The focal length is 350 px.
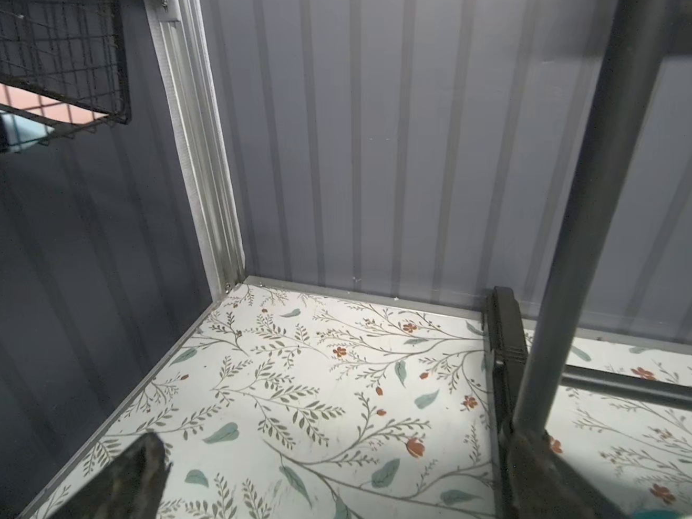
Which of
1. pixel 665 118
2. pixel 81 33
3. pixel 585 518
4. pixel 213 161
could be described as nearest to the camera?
pixel 585 518

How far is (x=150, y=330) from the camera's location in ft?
1.414

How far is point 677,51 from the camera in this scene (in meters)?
0.315

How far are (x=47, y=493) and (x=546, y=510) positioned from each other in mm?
376

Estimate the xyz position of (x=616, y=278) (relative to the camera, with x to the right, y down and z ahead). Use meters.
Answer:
(0.315, 0.020, 0.425)

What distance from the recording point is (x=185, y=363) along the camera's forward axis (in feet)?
1.301

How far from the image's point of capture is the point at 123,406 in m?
0.356

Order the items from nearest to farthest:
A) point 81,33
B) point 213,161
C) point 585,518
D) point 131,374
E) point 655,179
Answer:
point 585,518, point 81,33, point 655,179, point 131,374, point 213,161

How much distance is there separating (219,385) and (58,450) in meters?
0.156

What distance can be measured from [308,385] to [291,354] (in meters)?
0.047

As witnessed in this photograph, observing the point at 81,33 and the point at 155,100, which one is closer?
the point at 81,33

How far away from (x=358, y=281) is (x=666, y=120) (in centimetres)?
37.4

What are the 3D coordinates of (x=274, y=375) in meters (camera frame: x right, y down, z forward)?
(-0.078, 0.116, 0.381)

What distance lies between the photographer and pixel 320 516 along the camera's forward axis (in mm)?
272

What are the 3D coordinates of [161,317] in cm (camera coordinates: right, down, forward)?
(-23.7, 6.9, 44.6)

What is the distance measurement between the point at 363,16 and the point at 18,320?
41.6cm

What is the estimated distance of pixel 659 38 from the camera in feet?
0.457

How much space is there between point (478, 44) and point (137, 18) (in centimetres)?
35.4

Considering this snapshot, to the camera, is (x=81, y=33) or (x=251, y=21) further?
(x=251, y=21)

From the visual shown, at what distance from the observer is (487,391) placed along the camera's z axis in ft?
1.182

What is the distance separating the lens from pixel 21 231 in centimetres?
28.3

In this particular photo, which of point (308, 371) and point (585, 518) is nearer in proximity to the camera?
point (585, 518)

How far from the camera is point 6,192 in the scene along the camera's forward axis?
0.883ft
